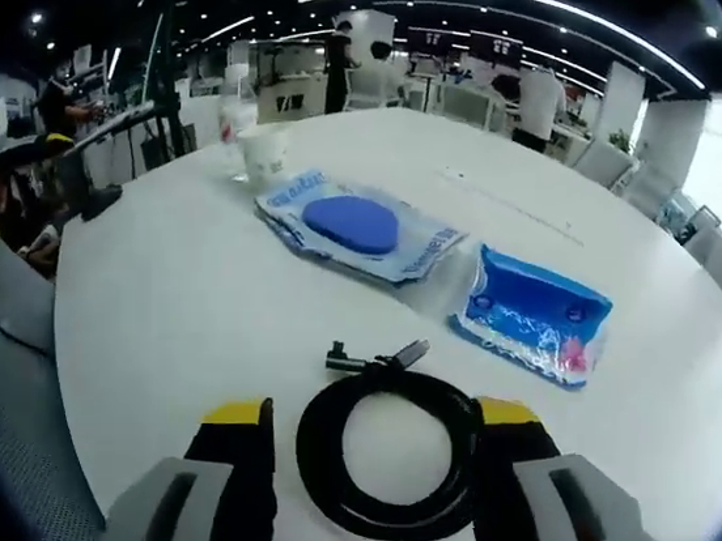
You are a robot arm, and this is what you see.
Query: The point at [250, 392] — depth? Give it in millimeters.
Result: approx. 151 millimeters
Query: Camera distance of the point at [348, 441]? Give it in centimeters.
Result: approx. 13.4 centimeters
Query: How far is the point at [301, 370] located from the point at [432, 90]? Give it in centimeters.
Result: approx. 390.0 centimeters
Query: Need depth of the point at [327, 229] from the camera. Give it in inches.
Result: approx. 10.5 inches
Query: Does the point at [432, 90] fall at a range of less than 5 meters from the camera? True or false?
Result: true
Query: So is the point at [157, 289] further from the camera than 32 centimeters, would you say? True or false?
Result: false
